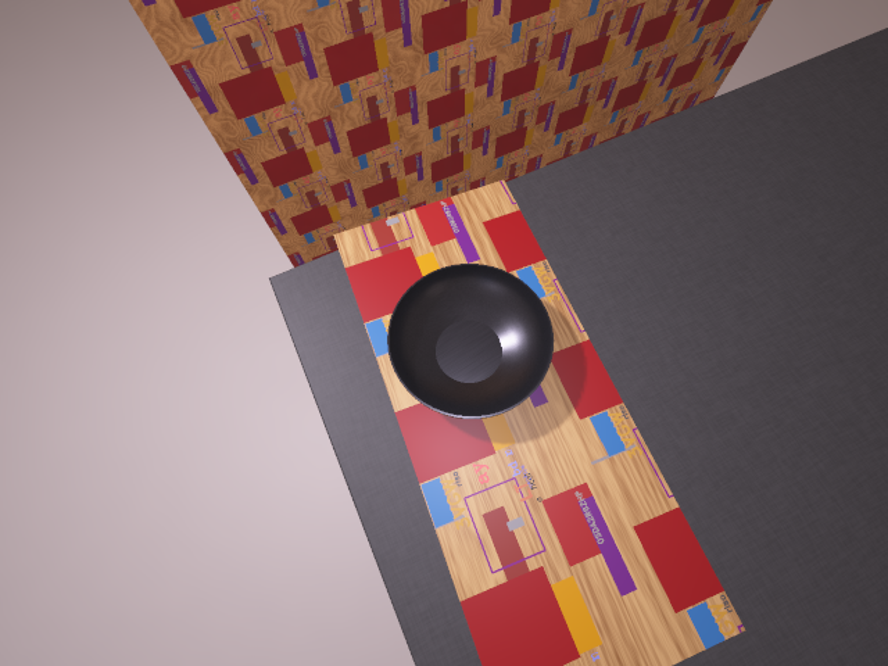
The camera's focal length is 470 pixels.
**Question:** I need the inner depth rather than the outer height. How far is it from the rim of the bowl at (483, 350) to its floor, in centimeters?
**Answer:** 4.7

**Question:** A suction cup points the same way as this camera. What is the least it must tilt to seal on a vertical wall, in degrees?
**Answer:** 68

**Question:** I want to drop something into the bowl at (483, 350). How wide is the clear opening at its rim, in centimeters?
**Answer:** 17.4

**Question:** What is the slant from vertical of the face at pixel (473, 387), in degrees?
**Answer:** 67

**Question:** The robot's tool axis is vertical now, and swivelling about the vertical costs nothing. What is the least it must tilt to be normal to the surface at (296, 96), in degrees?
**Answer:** 90

